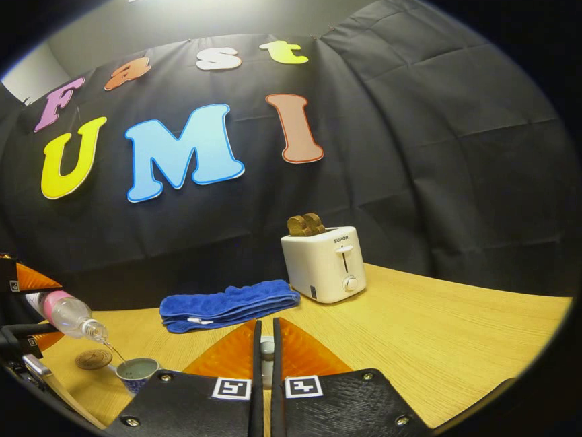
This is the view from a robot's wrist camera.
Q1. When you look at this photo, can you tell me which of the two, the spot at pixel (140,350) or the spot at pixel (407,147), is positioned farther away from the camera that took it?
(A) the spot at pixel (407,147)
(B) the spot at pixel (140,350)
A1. A

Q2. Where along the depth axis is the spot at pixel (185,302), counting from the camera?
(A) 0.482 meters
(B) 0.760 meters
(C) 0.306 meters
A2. A

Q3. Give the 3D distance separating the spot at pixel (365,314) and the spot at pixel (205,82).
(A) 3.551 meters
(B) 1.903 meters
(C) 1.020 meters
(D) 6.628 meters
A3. C

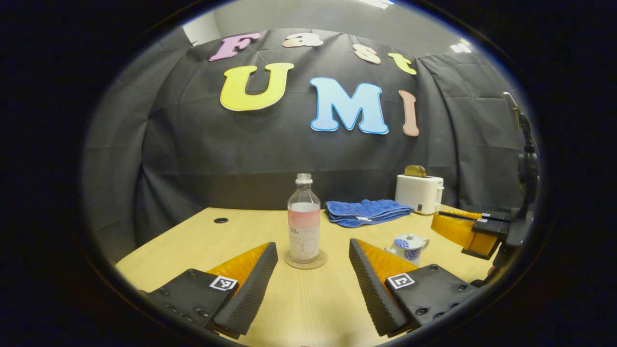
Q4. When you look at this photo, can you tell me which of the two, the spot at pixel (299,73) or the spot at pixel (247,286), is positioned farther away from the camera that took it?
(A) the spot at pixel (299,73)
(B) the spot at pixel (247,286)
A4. A

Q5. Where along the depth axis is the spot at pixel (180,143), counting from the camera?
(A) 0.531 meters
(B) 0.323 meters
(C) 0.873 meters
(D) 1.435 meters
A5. A

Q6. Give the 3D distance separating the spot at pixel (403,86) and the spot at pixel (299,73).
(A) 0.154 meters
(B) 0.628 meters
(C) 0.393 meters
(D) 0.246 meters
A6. B

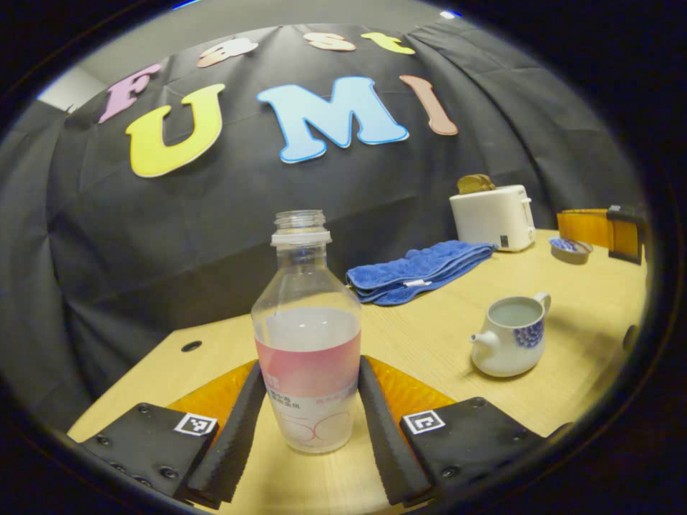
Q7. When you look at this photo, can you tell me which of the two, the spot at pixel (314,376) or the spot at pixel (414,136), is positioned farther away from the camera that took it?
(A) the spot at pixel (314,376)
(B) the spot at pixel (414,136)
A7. B

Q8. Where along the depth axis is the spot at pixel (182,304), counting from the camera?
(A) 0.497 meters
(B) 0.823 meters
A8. A

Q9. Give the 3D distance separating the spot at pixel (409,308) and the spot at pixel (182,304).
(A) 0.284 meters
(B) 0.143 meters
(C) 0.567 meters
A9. C

